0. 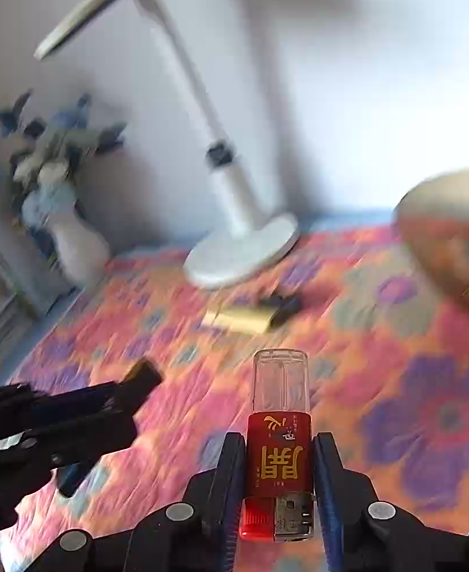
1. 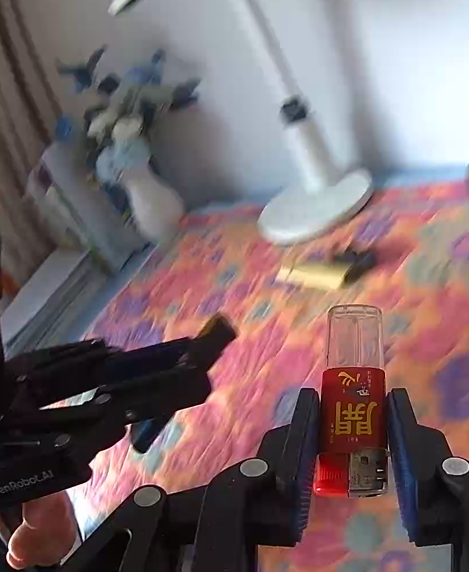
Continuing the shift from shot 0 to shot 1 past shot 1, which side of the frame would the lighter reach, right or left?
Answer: right
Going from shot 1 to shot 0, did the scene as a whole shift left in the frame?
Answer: yes
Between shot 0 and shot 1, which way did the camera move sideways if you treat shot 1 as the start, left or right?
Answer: right
